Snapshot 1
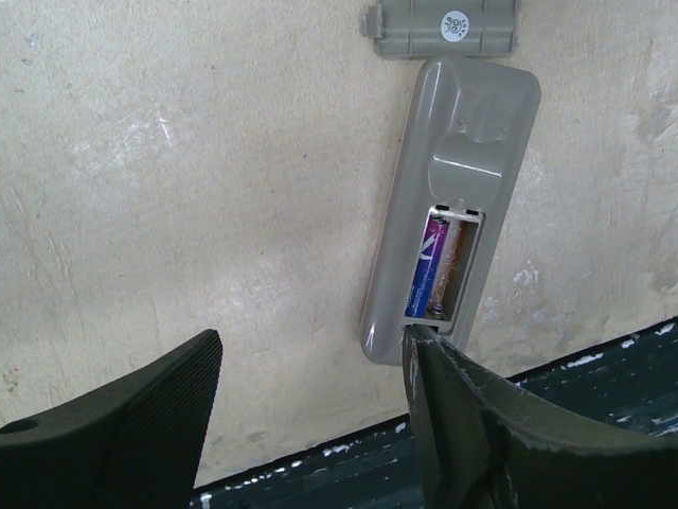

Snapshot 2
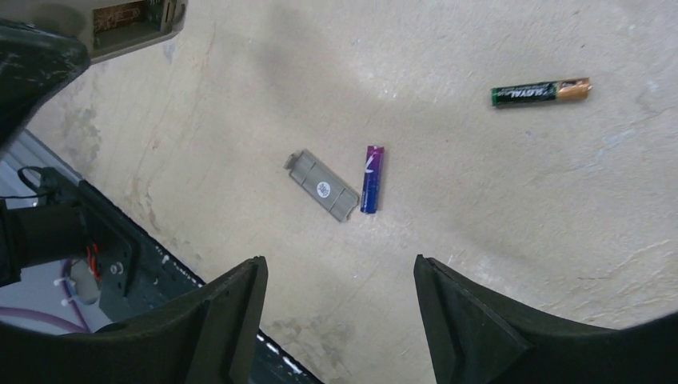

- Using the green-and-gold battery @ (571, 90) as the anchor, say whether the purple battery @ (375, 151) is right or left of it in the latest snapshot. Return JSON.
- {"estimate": "left"}
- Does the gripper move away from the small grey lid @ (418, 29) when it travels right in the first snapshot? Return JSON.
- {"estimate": false}
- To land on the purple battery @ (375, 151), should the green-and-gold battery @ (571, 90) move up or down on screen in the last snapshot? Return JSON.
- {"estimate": "down"}
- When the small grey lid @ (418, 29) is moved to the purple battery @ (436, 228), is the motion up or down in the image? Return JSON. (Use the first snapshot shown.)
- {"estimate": "down"}
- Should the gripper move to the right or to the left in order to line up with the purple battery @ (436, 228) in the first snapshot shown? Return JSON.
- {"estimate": "right"}
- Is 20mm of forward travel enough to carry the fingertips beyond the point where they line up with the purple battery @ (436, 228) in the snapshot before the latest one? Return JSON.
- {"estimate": false}
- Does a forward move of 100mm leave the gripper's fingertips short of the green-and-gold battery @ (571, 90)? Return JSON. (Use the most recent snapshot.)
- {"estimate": false}
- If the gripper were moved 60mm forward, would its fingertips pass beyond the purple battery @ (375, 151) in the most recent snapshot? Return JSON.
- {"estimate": false}
